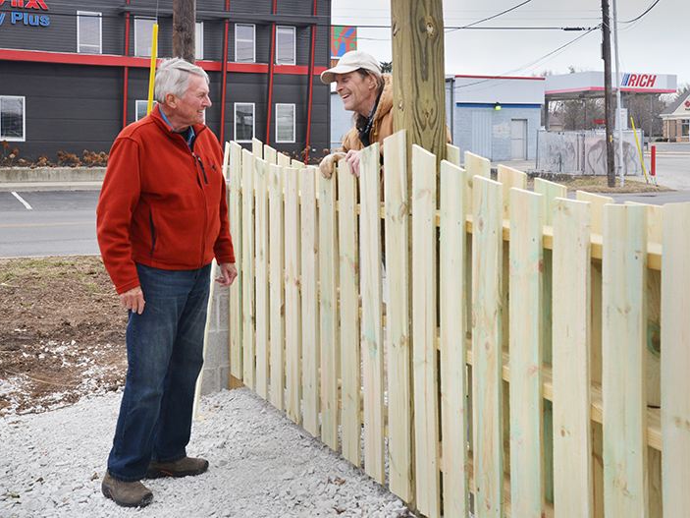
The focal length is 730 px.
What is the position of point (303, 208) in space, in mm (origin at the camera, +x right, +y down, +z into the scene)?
(-239, -291, 4233)

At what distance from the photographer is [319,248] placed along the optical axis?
13.7 ft

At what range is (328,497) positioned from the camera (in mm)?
3772

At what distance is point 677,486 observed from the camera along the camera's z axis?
2104 millimetres

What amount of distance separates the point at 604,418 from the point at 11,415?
13.7ft

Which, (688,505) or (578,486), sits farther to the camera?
(578,486)

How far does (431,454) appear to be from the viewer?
3.33 m

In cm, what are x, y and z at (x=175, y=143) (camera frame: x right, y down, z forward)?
(-84, -57, 363)

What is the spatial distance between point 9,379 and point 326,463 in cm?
290

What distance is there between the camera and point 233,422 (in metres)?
4.88

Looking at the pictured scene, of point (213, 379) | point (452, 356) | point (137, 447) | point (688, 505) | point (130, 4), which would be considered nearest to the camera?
point (688, 505)

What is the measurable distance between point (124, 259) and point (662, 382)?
2370 millimetres

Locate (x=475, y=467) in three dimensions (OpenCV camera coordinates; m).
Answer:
(0.55, 0.87, 3.03)

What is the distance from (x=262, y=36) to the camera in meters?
30.3

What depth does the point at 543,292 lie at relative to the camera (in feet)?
8.61

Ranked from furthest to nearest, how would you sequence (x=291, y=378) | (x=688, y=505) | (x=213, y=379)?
(x=213, y=379) > (x=291, y=378) > (x=688, y=505)

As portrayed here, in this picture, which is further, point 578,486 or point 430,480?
point 430,480

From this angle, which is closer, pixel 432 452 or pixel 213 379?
pixel 432 452

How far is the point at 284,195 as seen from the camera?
4.56 meters

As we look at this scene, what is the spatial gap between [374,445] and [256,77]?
28.3 meters

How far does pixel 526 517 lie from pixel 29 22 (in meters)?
28.9

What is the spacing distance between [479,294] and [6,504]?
2.68 meters

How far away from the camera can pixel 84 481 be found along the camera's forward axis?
4037mm
